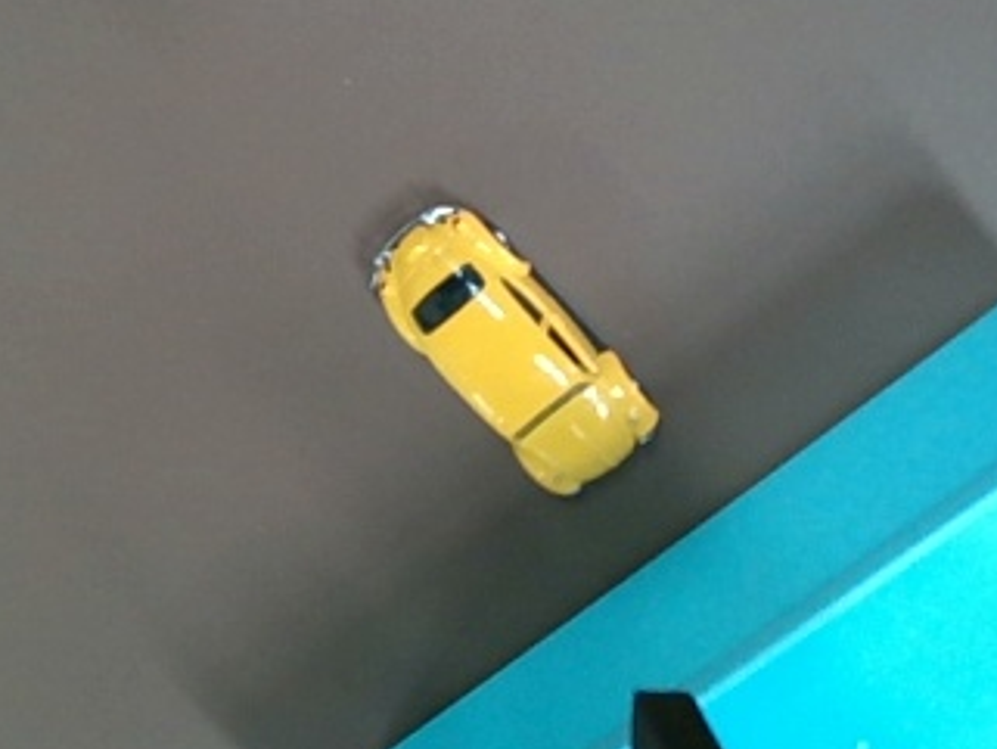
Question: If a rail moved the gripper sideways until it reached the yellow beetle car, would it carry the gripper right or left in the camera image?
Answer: Right

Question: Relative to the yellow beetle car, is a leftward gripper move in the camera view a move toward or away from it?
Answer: Away from

